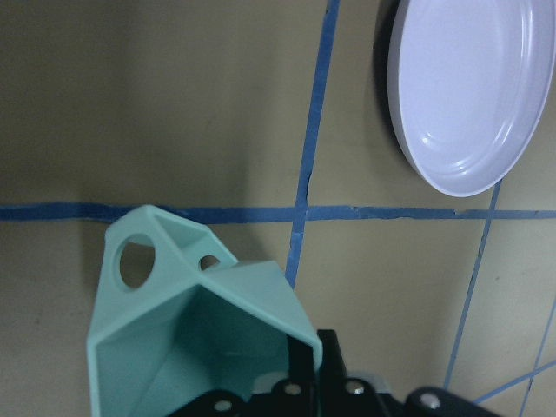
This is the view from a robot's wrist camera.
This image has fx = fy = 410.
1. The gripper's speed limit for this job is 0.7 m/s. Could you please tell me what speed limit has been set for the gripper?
The gripper's speed limit is set at 0.7 m/s.
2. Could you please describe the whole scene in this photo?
A dull brown or grey surface is marked with crossing lines of blue tape. A shallow, pale round dish sits at the upper right, and a light teal, angular object with holes in it is at the lower left. Dark parts of what looks like a gripper show at the bottom edge.
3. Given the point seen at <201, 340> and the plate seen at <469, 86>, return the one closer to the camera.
The point seen at <201, 340>.
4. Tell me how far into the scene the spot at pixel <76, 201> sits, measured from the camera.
195 millimetres.
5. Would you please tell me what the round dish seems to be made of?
It seems to be made of smooth, glossy plastic, though a glazed ceramic is also possible.
